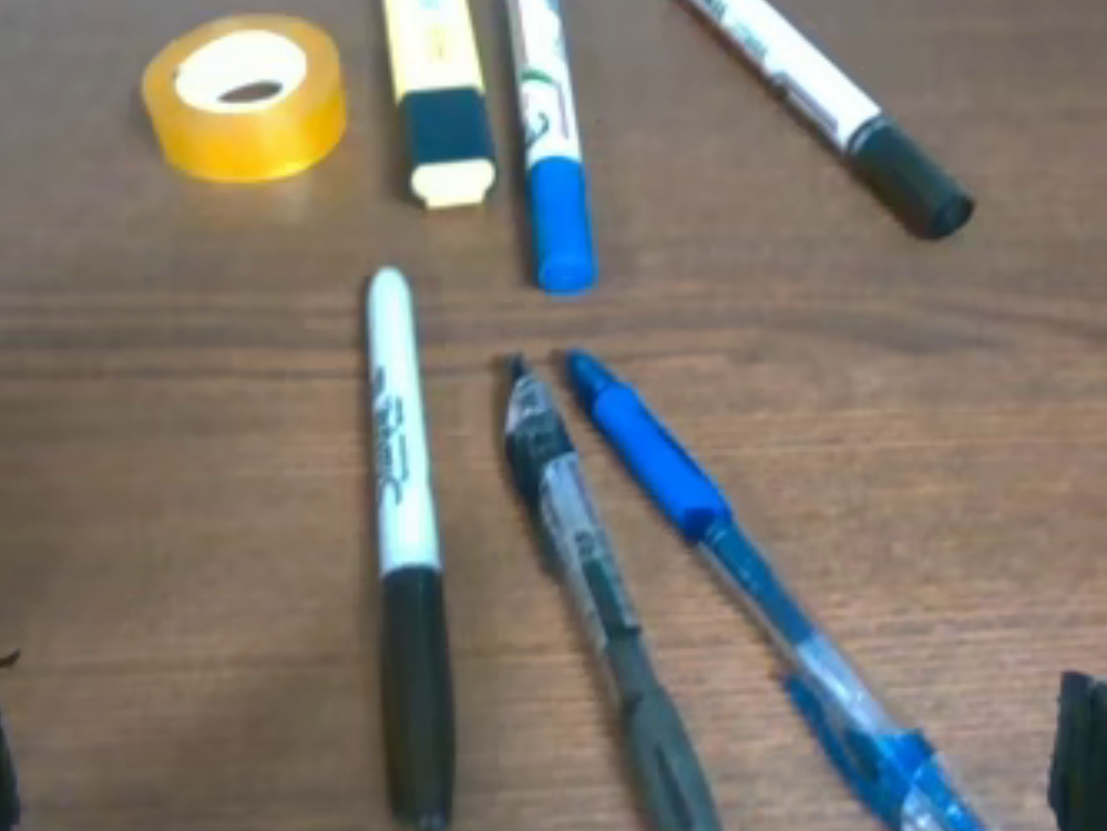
Q1. If the camera were centred on the roll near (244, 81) and should pan to centre the black cap near (889, 161), which pan direction would be an error, left or right?
A1. left

Q2. Nudge the roll a little leftward in the picture: are the black cap near (889, 161) and the roll then closer together or further apart?
A2. further apart

